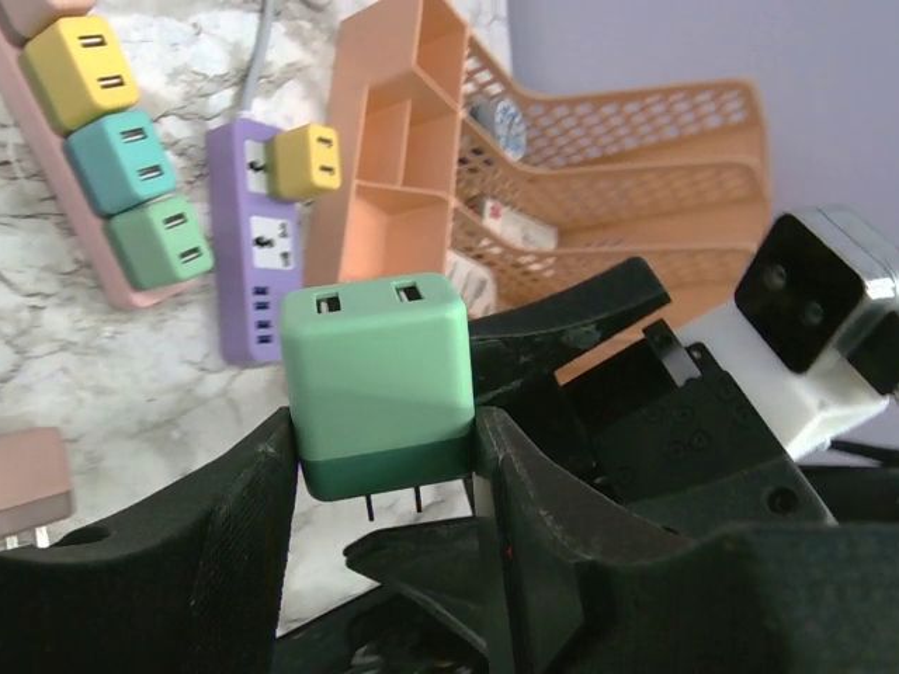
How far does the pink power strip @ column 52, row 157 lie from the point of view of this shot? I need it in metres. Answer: 0.305 m
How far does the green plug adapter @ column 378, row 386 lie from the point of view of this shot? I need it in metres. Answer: 0.127 m
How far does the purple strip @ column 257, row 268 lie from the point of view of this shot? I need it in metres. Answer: 0.391 m
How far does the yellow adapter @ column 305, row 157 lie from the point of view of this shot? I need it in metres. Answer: 0.377 m
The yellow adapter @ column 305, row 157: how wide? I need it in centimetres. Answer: 5.0 cm
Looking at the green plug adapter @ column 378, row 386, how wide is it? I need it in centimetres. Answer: 3.8 cm
